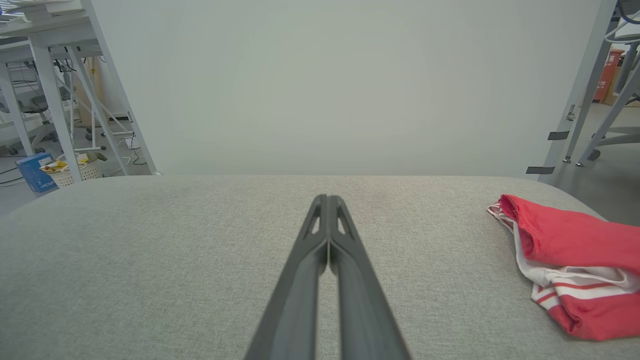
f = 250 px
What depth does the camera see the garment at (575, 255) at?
22.7cm
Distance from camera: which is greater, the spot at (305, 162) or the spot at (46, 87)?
The spot at (46, 87)
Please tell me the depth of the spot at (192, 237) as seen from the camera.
32.9cm
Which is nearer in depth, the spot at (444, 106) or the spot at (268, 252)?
The spot at (268, 252)
